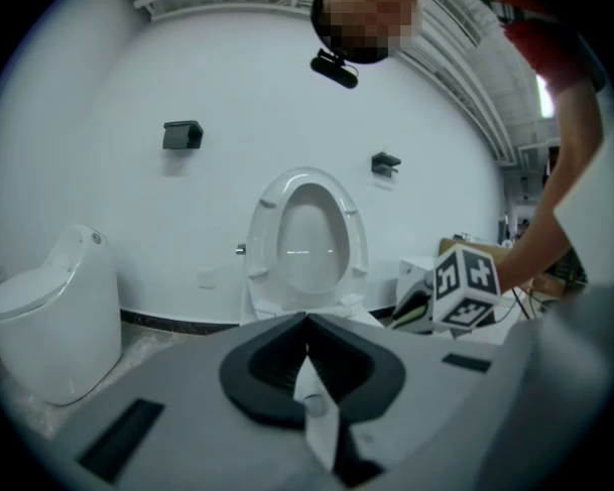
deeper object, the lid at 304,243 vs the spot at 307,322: The lid at 304,243.
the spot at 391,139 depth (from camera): 83.8 centimeters.
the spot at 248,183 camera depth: 65.8 centimeters.
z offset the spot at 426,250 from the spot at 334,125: 37.0 centimeters.
